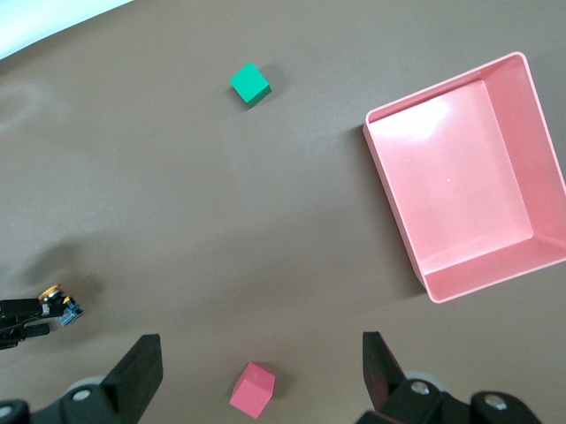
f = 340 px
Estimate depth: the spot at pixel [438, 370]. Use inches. I'd say 25.9 inches.
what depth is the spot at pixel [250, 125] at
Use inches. It's 24.5 inches away.
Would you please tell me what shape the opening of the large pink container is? Rectangular
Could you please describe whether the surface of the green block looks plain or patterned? Plain, with no pattern
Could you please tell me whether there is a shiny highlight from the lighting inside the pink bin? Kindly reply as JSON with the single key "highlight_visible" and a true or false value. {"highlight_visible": true}
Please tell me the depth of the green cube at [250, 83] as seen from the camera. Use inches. Estimated at 22.2 inches.
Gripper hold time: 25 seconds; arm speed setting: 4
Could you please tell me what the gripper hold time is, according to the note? 25 seconds
